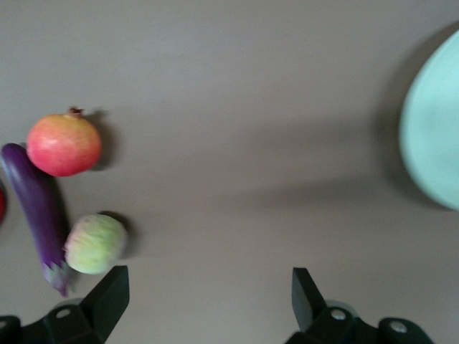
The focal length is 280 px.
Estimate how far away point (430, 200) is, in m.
0.347
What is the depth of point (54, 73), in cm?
35.2
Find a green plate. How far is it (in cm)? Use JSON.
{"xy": [433, 137], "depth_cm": 31.7}
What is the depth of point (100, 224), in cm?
36.5
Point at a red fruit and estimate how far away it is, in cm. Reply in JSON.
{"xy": [64, 143], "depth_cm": 30.9}
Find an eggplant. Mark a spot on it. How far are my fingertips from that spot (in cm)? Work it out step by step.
Where the fingertips would meet: at (213, 274), depth ≈ 16.4 cm
Eggplant: at (40, 215), depth ≈ 37.7 cm
Ahead = object depth - fingertip depth = 37.7 - 16.4 = 21.3 cm
Right of the fingertips ≈ -25.1 cm
Down from the fingertips ≈ -0.2 cm
Total distance = sqrt(ahead^2 + right^2 + down^2) = sqrt(21.3^2 + (-25.1)^2 + (-0.2)^2) = 32.9 cm
